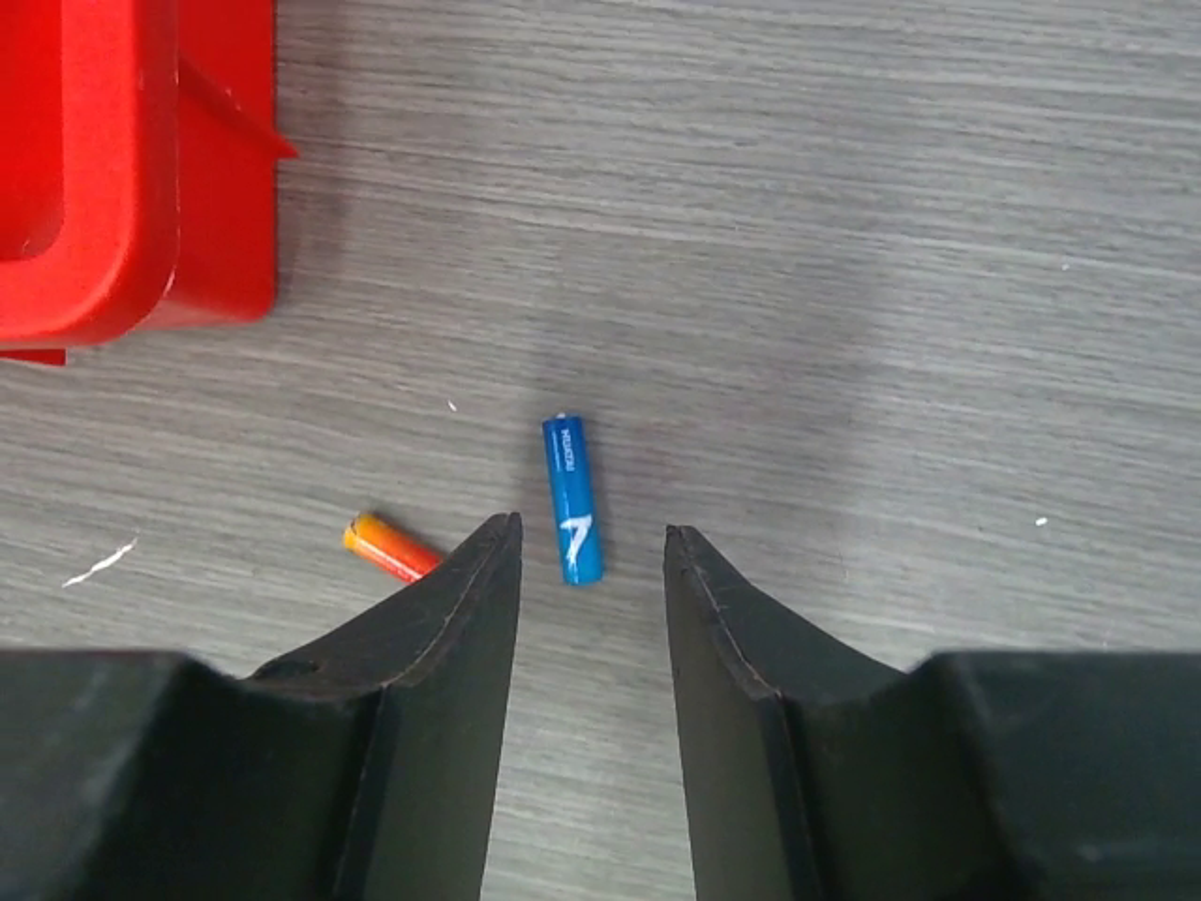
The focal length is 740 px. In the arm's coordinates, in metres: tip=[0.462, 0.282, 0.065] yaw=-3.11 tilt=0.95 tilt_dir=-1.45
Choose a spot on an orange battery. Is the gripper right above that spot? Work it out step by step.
Orange battery: at (368, 535)
Where the gripper would land: (611, 530)
Gap right in the picture ≈ -0.062 m
Gap up in the picture ≈ -0.002 m
Picture right, in the arm's axes = (cos(yaw), sin(yaw)) = (cos(-3.11), sin(-3.11)) = (-1.000, -0.032)
Picture up, in the arm's axes = (-sin(yaw), cos(yaw)) = (0.032, -1.000)
Move = gap right * picture right + gap up * picture up = -0.062 * (-1.000, -0.032) + (-0.002) * (0.032, -1.000) = (0.062, 0.004) m
Goal = tip + move = (0.462, 0.282) + (0.062, 0.004) = (0.524, 0.286) m
Distance to move = sqrt(0.062^2 + 0.004^2) = 0.062 m
Lined up (within 0.02 m)? 0.062 >= 0.02, so no
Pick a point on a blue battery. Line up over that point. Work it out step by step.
Blue battery: at (582, 554)
Where the gripper would land: (611, 530)
Gap right in the picture ≈ -0.007 m
Gap up in the picture ≈ -0.006 m
Picture right, in the arm's axes = (cos(yaw), sin(yaw)) = (cos(-3.11), sin(-3.11)) = (-1.000, -0.032)
Picture up, in the arm's axes = (-sin(yaw), cos(yaw)) = (0.032, -1.000)
Move = gap right * picture right + gap up * picture up = -0.007 * (-1.000, -0.032) + (-0.006) * (0.032, -1.000) = (0.007, 0.006) m
Goal = tip + move = (0.462, 0.282) + (0.007, 0.006) = (0.469, 0.288) m
Distance to move = sqrt(0.007^2 + 0.006^2) = 0.009 m
Lined up already (within 0.02 m)? 0.009 < 0.02, so yes
